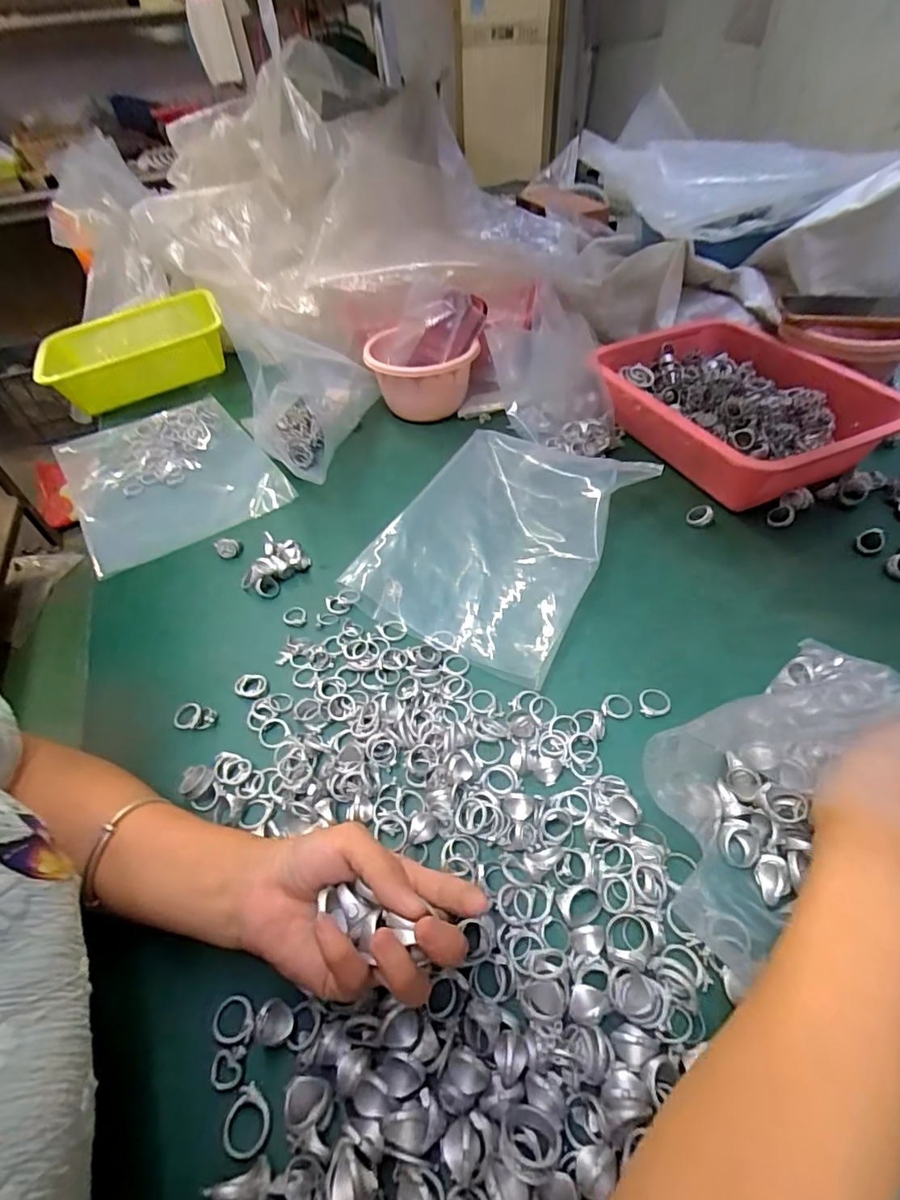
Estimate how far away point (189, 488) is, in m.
0.67
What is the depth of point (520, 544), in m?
0.50
